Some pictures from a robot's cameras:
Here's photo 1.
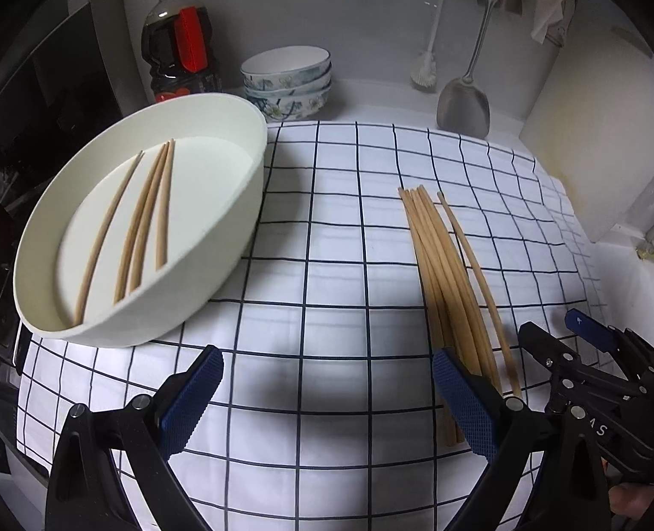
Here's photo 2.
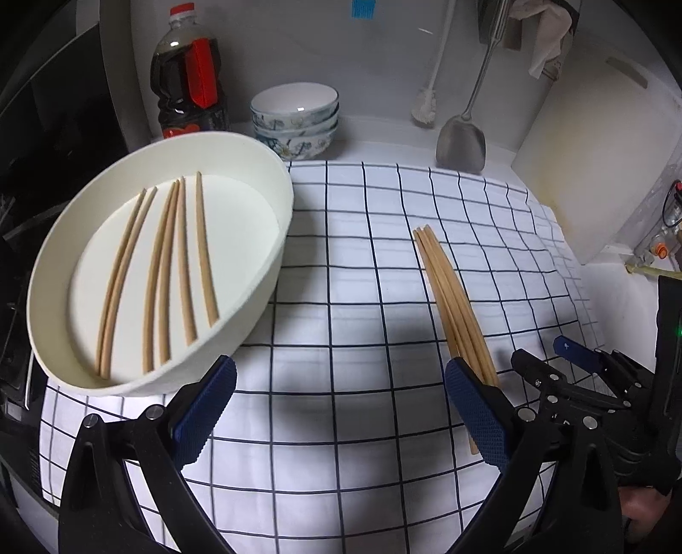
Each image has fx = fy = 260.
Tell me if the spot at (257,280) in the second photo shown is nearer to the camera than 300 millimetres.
yes

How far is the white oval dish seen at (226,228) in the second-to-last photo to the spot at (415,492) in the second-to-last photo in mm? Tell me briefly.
Straight line: 212 millimetres.

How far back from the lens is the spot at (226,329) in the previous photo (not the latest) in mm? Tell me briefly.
Depth: 178 millimetres.

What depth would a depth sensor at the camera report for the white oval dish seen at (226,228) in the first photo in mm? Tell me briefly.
Depth: 143 millimetres.

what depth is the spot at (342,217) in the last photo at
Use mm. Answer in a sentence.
I'd estimate 287 millimetres.

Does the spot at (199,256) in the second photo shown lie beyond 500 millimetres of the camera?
no

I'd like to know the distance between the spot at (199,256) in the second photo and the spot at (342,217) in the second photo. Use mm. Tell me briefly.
~158 millimetres

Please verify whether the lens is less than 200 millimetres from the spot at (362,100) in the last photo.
no

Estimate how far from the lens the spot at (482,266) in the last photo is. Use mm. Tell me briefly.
Estimated at 274 millimetres.

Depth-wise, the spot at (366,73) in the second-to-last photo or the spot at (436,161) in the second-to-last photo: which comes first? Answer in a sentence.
That would be the spot at (436,161) in the second-to-last photo.

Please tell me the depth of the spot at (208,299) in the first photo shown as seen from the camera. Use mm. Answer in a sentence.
It's about 189 millimetres away.

